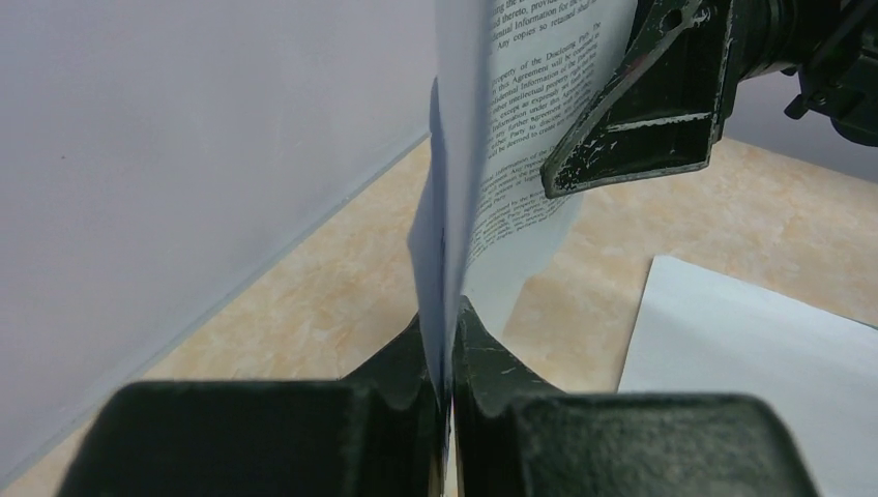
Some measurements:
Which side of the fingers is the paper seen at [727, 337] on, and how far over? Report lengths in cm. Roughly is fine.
For the paper seen at [727, 337]: 26 cm right.

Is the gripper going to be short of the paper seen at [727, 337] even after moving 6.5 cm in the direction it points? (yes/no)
yes

